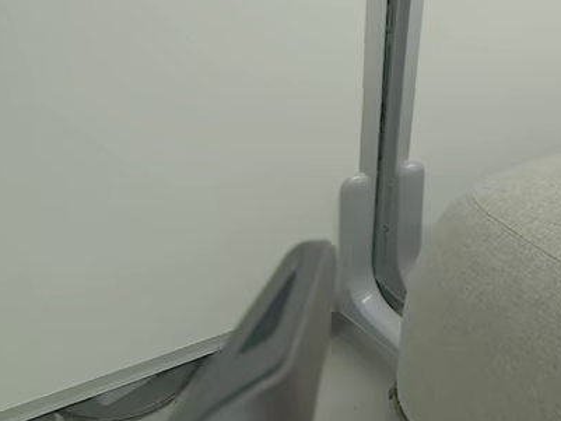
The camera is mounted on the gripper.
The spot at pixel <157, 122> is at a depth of 0.678 metres.
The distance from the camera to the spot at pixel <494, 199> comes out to 0.532 metres.
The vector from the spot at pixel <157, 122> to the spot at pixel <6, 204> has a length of 0.138 metres.
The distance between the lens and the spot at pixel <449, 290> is 0.531 metres.
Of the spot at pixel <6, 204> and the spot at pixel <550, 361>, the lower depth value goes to the spot at pixel <550, 361>.
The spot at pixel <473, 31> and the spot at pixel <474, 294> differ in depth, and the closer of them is the spot at pixel <474, 294>.
